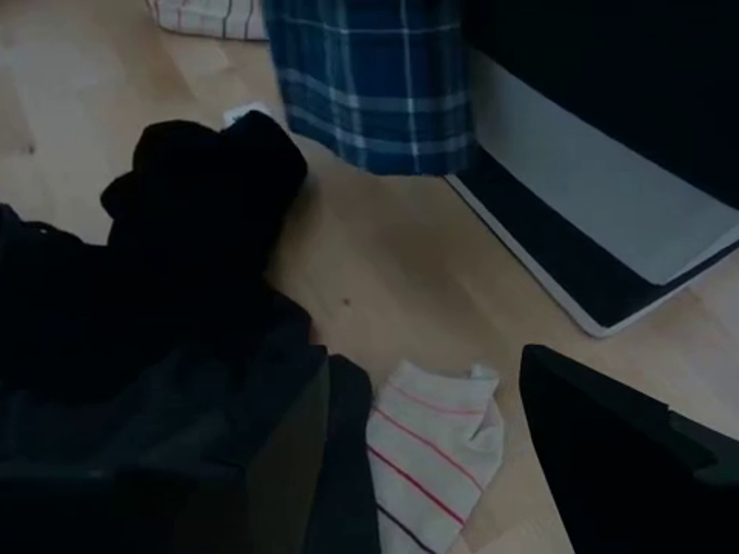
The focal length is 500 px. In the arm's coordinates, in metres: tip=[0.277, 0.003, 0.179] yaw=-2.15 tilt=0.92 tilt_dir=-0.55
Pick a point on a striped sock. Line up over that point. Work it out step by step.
Striped sock: pixel (434, 448)
Where the gripper would land: (407, 497)
Gap right in the image ~ 0.015 m
Gap up in the image ~ 0.024 m
Image right, in the arm's axes = (cos(yaw), sin(yaw)) = (cos(-2.15), sin(-2.15)) = (-0.547, -0.837)
Image up, in the arm's axes = (-sin(yaw), cos(yaw)) = (0.837, -0.547)
Move = gap right * image right + gap up * image up = 0.015 * (-0.547, -0.837) + 0.024 * (0.837, -0.547) = (0.012, -0.026) m
Target = tip + move = (0.277, 0.003) + (0.012, -0.026) = (0.289, -0.023) m
Distance to move = sqrt(0.012**2 + (-0.026)**2) = 0.029 m
Lined up before the move (within 0.02 m)? 0.029 >= 0.02, so no
